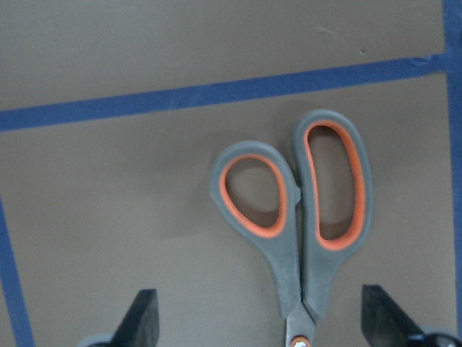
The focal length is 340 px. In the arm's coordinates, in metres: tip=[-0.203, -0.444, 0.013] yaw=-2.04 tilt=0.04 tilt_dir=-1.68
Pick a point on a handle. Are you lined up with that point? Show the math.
Handle: pixel (325, 254)
Going straight down, the gripper lands at: (254, 280)
Offset right in the picture ≈ 0.035 m
Offset up in the picture ≈ 0.015 m
Picture right, in the arm's axes = (cos(yaw), sin(yaw)) = (cos(-2.04), sin(-2.04)) = (-0.452, -0.892)
Picture up, in the arm's axes = (-sin(yaw), cos(yaw)) = (0.892, -0.452)
Move = offset right × picture right + offset up × picture up = 0.035 × (-0.452, -0.892) + 0.015 × (0.892, -0.452) = (-0.002, -0.038) m
Target = tip + move = (-0.203, -0.444) + (-0.002, -0.038) = (-0.205, -0.482) m
Distance to move = √((-0.002)² + (-0.038)²) = 0.038 m
Lined up (within 0.02 m)? 0.038 ≥ 0.02, so no
